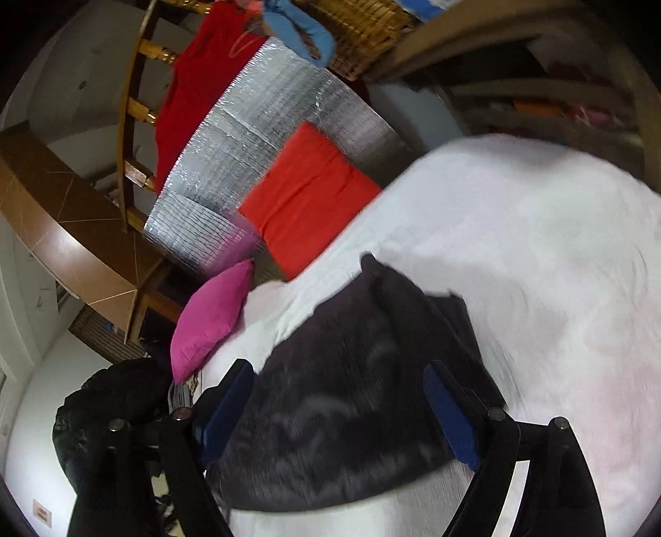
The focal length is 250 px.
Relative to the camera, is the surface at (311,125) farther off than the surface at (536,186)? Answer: yes
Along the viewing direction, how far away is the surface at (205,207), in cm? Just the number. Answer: 89.9
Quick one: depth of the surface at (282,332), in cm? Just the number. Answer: 61.3
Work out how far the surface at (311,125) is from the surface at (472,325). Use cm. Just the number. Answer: 78.9
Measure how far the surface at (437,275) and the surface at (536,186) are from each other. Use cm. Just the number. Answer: 21.0
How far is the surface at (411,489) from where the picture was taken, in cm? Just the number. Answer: 16.6
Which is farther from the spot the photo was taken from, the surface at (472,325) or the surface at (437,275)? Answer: surface at (437,275)
